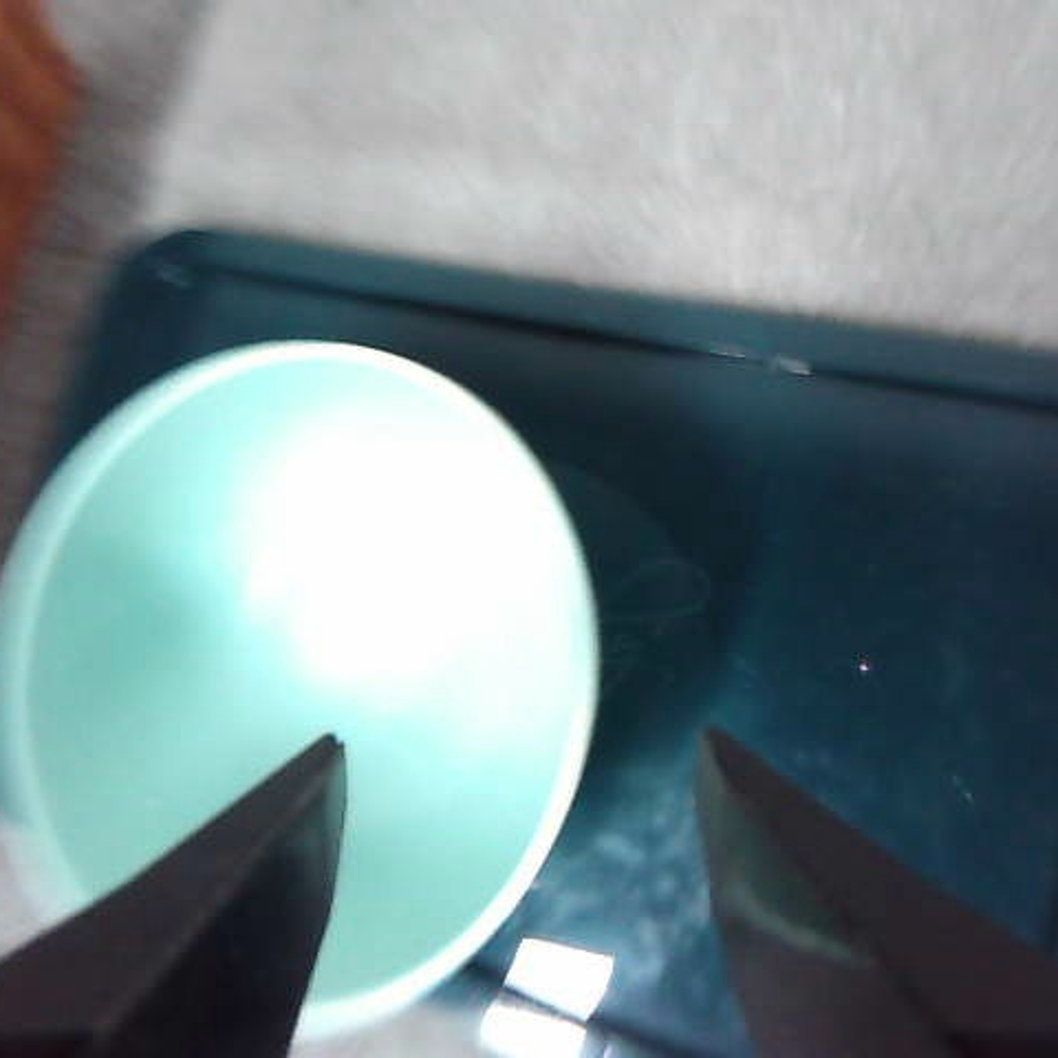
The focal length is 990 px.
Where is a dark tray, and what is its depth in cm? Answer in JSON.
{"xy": [898, 556], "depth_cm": 20.2}
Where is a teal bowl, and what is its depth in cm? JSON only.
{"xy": [300, 545], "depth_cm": 23.4}
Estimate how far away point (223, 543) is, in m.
0.226
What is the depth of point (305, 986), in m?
0.107
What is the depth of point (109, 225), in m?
0.281
